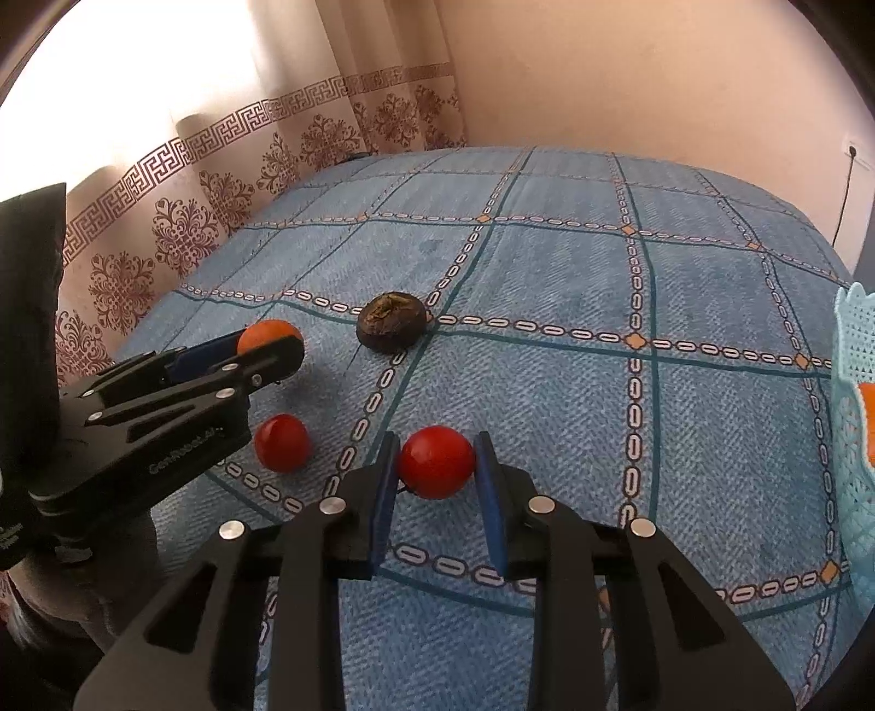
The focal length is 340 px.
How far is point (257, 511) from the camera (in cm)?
13.8
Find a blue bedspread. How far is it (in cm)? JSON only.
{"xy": [633, 322], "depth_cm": 16.8}
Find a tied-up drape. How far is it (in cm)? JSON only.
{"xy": [326, 80], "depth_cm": 45.5}
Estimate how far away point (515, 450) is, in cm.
13.8
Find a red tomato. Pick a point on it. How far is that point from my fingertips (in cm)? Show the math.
Where the fingertips would meet: pixel (436, 451), depth: about 12.9 cm
Red tomato: pixel (436, 465), depth: about 10.9 cm
Forward = object depth - fingertip depth = 10.9 - 12.9 = -2.0 cm
Right of the fingertips: about 0.0 cm
Down from the fingertips: about -0.1 cm
Distance = sqrt(forward^2 + right^2 + down^2) = sqrt((-2.0)^2 + 0.0^2 + (-0.1)^2) = 2.0 cm
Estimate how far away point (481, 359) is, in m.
0.175
